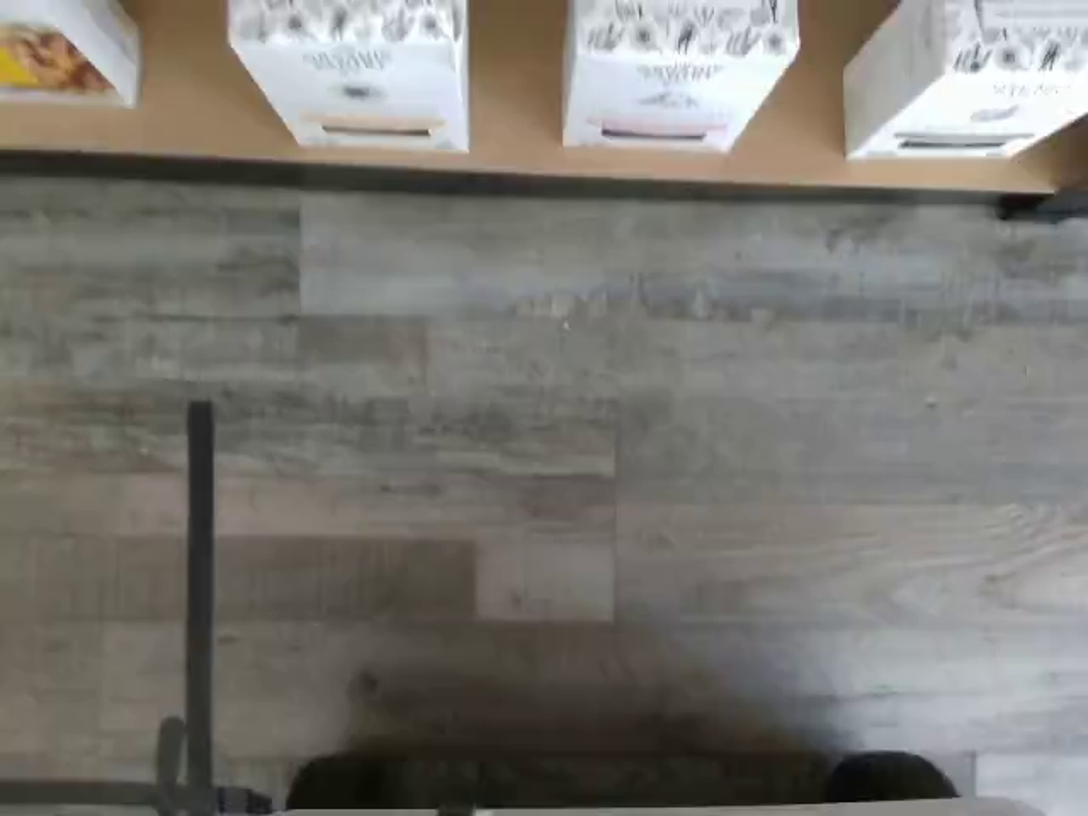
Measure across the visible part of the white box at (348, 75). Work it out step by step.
Physical size ≈ 12.1 cm
Edges: (252, 75), (466, 75)
Apparent size = 466 − 252 = 214 px
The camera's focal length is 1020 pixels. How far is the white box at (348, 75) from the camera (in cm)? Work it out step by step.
Distance = focal length × physical size / apparent size = 1020 × 12.1 / 214 = 57.7 cm
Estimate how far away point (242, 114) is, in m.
0.723
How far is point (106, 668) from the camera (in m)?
0.772
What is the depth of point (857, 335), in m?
0.807
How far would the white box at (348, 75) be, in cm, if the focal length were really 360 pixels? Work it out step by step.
Distance = focal length × physical size / apparent size = 360 × 12.1 / 214 = 20.4 cm
